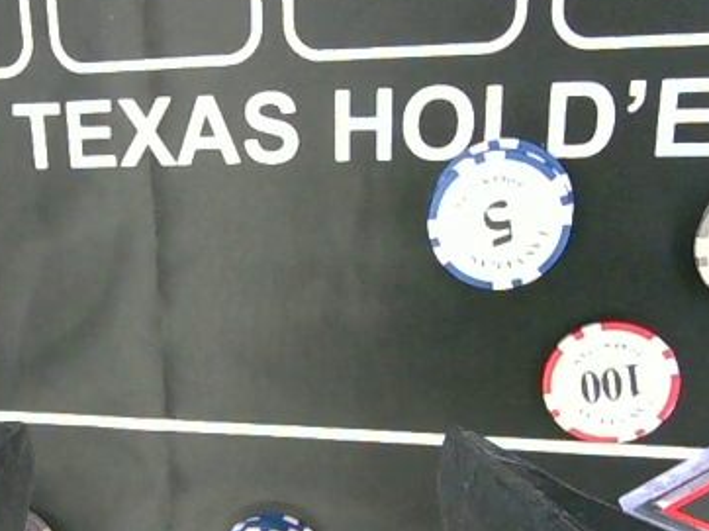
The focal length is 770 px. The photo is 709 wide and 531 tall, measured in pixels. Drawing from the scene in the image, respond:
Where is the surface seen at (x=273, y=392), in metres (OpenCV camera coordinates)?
(-0.029, 0.045, 0.268)

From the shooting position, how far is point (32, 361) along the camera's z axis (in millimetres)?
274

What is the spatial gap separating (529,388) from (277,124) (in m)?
0.12

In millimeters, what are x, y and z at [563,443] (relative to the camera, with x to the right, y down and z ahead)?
(68, 59, 261)

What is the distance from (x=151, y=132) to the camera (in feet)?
0.84

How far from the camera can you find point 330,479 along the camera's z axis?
27.1 centimetres

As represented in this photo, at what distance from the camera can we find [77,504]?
28.3 centimetres

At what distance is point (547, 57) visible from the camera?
241mm

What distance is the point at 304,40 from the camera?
24.6 centimetres

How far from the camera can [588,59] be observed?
24.1 centimetres

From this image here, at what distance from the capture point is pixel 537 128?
0.24 meters

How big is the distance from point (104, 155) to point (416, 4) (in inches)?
4.35

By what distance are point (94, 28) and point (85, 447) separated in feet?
0.49

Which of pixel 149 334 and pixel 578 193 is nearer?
pixel 578 193

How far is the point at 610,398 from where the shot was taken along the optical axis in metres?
0.25

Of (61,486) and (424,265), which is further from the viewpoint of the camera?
(61,486)

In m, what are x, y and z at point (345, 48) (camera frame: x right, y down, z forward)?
(-0.003, -0.066, 0.246)

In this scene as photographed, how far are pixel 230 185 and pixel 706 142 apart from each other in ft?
0.47

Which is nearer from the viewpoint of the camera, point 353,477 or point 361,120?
point 361,120

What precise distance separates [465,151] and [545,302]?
0.181 feet

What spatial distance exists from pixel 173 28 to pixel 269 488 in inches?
6.34
